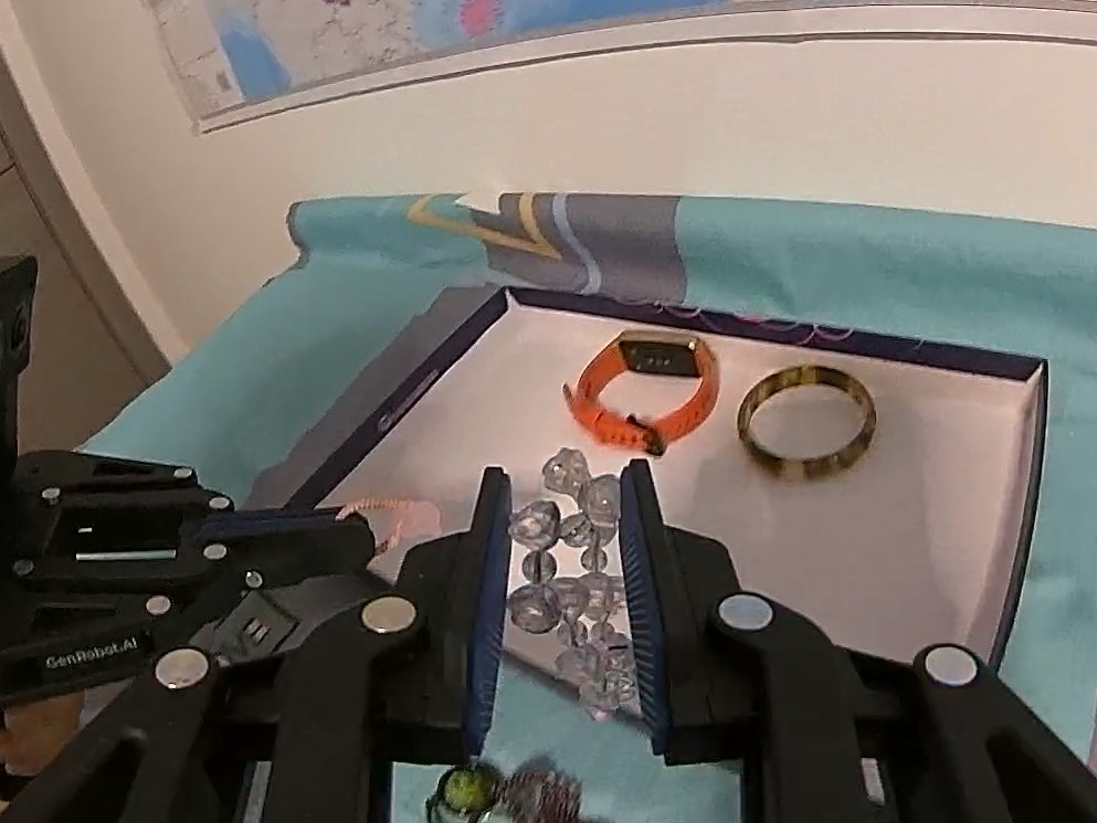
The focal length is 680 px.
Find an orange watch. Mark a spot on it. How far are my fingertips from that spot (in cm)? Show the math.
Where the fingertips would meet: at (565, 505), depth: about 12.9 cm
Orange watch: at (664, 356), depth: about 33.0 cm
Ahead = object depth - fingertip depth = 33.0 - 12.9 = 20.1 cm
Right of the fingertips: about 5.0 cm
Down from the fingertips: about -1.8 cm
Straight-line distance = sqrt(ahead^2 + right^2 + down^2) = sqrt(20.1^2 + 5.0^2 + (-1.8)^2) = 20.8 cm
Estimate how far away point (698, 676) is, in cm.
7.0
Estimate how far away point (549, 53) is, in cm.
39.4
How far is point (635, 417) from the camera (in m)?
0.301
